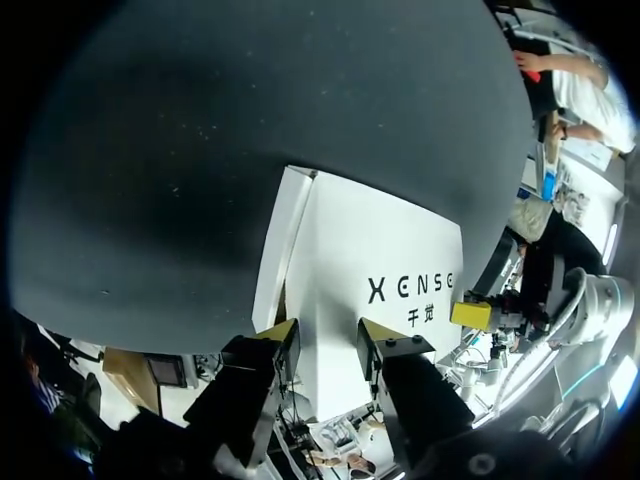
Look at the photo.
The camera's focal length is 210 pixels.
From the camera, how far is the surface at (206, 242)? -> 5.1 in
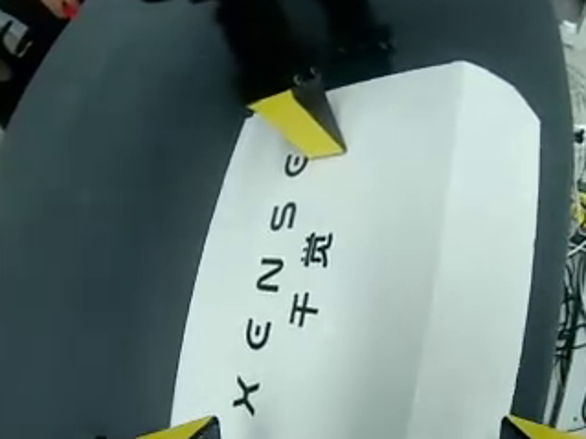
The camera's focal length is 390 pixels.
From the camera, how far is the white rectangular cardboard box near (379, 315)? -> 4.9 in
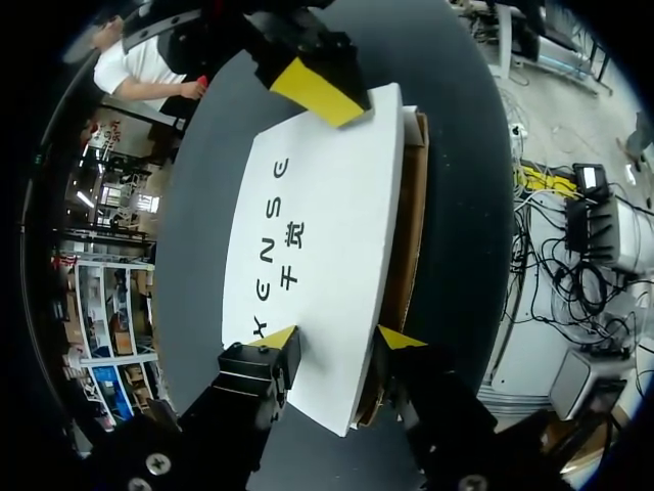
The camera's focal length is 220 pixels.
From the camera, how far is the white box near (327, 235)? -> 4.4 in
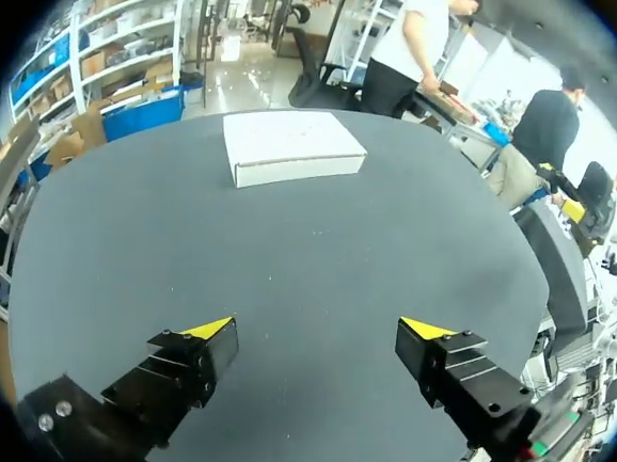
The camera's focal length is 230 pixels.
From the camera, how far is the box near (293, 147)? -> 12.3 in
